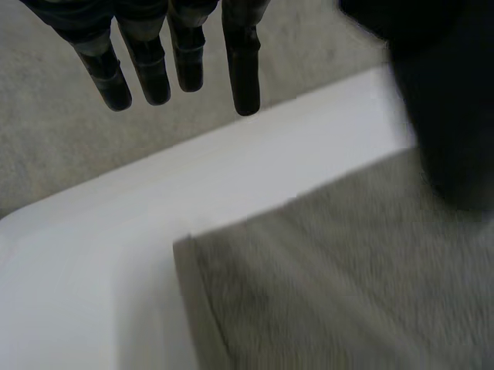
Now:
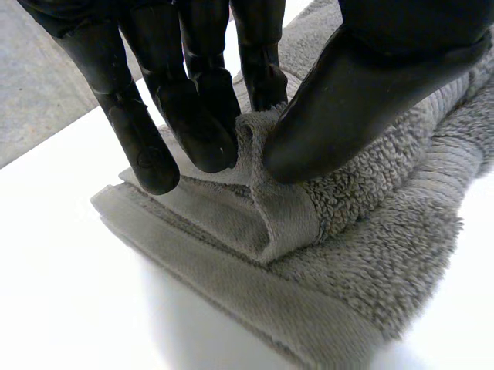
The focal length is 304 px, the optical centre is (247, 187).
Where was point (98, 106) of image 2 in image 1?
[267, 110]
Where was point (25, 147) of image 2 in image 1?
[206, 129]
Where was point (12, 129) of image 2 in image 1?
[203, 113]
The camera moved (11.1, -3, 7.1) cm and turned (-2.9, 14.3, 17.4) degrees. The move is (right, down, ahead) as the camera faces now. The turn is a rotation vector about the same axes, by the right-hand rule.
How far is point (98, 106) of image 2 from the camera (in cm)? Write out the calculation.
Same point in image 1: (267, 110)
Lens distortion: small
Corrected for the turn = (267, 110) rotated by (2.9, -14.3, -17.4) degrees = (164, 101)
Disparity in x = 164 - 98 = 66 px
Pixels from centre = 164 - 247 = -83 px
Depth = (focal length · move right - pixels from centre · move ahead) / disparity = (304 · 11.1 - (-83) · 7.1) / 66 = (3374.4 - (-589.3)) / 66 = 3963.7 / 66 = 60.1 cm
